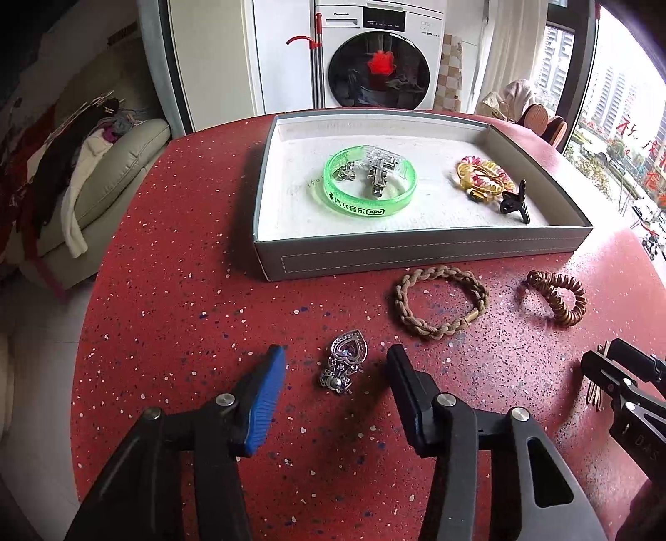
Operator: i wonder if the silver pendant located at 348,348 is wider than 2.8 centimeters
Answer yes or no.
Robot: No
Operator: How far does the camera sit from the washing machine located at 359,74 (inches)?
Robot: Estimated at 34.6 inches.
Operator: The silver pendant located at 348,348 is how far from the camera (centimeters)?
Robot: It's roughly 12.6 centimeters from the lens.
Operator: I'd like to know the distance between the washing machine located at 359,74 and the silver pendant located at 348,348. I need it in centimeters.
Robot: Estimated: 125.1 centimeters.
